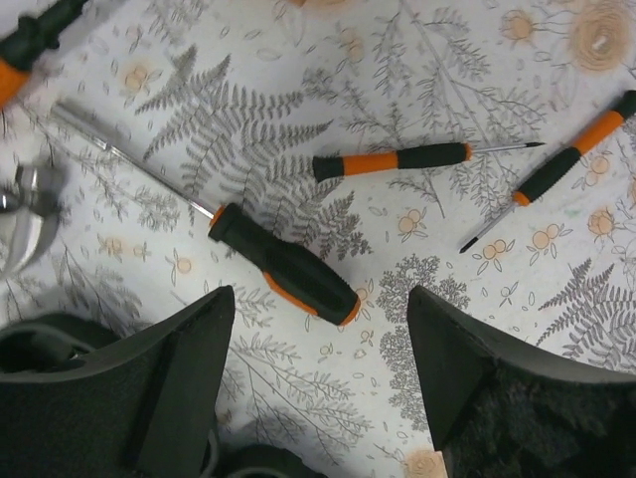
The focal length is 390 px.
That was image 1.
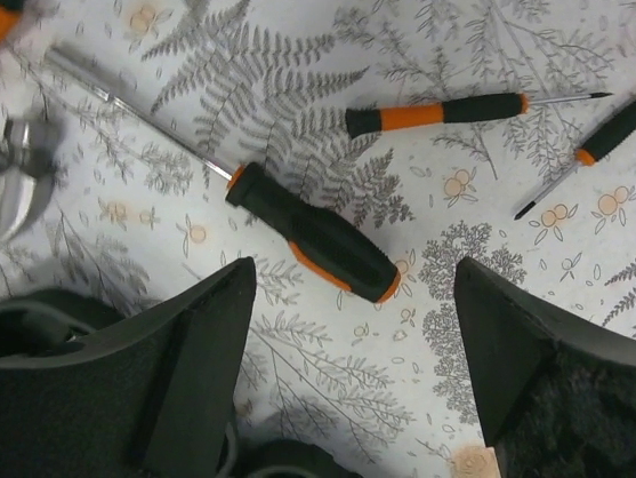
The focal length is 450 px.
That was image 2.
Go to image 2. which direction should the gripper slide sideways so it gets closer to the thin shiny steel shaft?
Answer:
left
